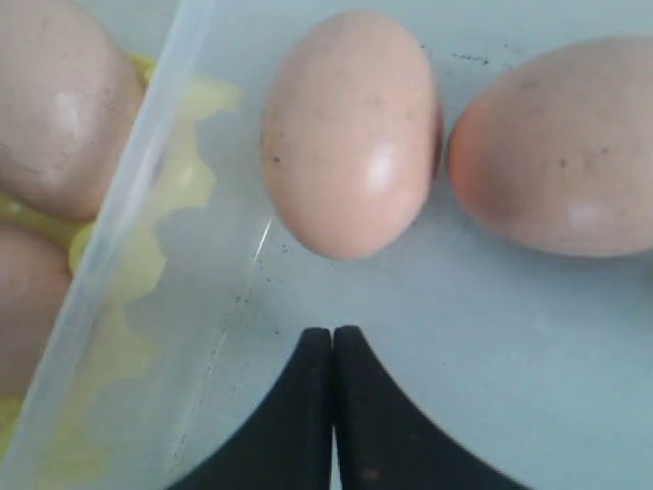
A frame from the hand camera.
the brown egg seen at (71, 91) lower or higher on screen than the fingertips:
Higher
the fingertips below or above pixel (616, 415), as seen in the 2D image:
Above
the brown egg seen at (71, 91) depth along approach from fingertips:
0.9 cm
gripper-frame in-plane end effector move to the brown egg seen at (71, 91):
Left: 5.4 cm and up: 6.3 cm
